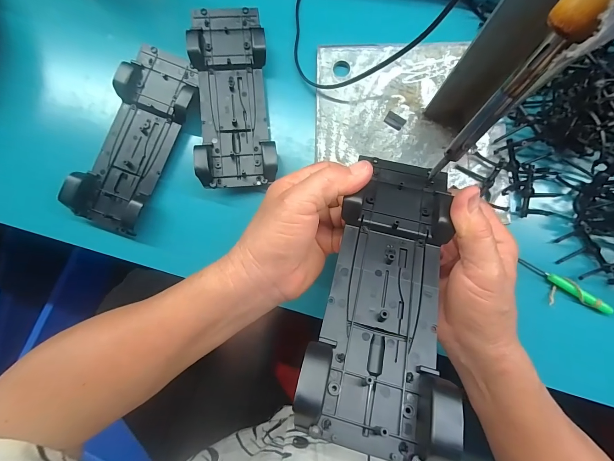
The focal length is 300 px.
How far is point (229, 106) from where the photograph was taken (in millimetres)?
318

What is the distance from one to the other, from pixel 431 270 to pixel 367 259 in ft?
0.142

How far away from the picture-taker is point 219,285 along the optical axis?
0.202 m

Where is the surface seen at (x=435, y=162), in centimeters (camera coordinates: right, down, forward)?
(13.3, -7.1, 31.0)

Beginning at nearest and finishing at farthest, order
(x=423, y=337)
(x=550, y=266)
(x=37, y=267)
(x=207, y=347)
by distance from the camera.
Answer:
(x=423, y=337)
(x=207, y=347)
(x=550, y=266)
(x=37, y=267)

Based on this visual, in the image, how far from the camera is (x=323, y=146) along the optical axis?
317 mm

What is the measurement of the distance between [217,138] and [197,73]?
76 millimetres

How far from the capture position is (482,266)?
0.194 metres

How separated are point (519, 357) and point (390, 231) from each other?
0.426 ft

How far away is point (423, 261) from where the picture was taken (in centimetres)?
20.4

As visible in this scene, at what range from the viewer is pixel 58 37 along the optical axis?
1.352ft

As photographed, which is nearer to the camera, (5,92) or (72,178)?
(72,178)

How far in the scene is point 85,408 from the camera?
201 millimetres

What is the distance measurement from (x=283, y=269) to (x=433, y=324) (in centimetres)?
10.0

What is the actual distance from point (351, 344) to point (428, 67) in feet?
0.980

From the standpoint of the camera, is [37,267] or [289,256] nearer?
[289,256]

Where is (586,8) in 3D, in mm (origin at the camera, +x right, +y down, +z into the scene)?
(115, -91, 123)

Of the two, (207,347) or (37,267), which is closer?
(207,347)

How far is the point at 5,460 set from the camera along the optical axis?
0.627ft

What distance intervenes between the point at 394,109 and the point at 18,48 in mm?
465

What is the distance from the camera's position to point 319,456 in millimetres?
232

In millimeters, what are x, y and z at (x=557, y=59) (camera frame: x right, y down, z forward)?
(117, -80, 139)

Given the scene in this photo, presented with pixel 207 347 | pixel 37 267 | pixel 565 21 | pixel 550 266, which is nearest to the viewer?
pixel 565 21
